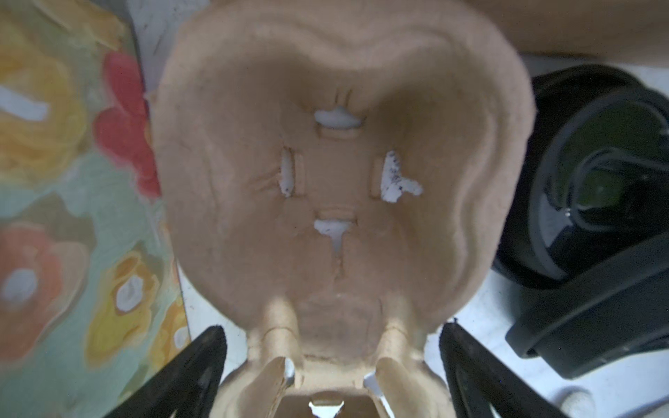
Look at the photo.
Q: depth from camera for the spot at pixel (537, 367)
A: Approximately 0.15 metres
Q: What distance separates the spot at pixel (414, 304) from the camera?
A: Approximately 0.09 metres
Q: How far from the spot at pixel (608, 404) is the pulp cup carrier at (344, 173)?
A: Approximately 0.24 metres
